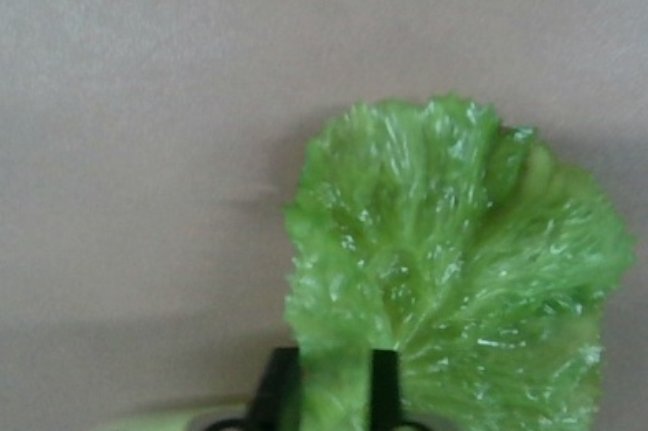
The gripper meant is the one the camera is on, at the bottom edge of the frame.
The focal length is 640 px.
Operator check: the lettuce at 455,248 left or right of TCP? From what I can see, right.
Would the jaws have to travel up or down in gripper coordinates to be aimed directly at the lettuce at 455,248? It's up.
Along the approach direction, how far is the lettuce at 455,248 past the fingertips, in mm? Roughly 22mm ahead of the tips.
